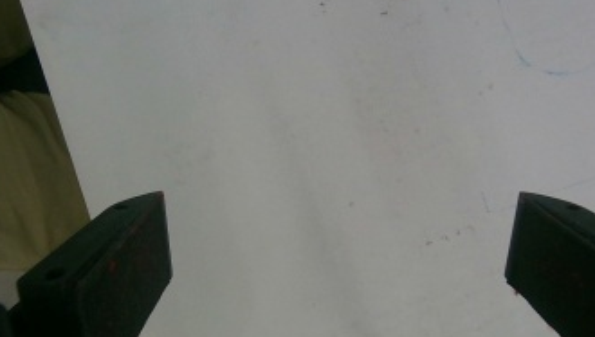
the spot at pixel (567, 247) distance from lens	7.6 cm
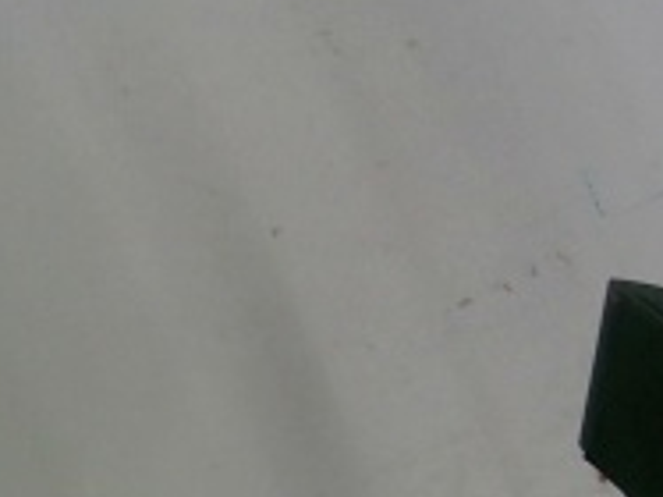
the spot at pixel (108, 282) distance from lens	21.2 cm
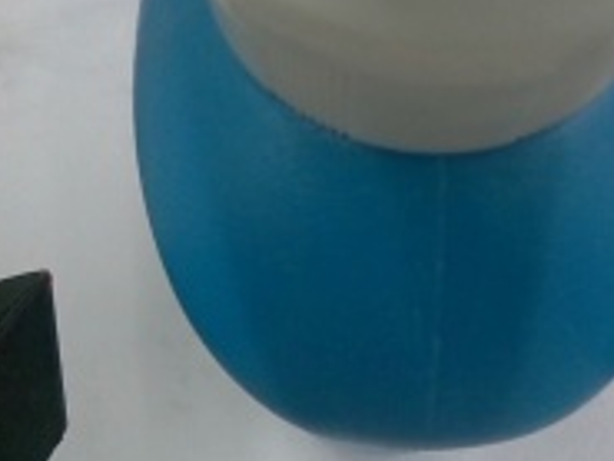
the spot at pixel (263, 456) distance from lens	21.0 cm
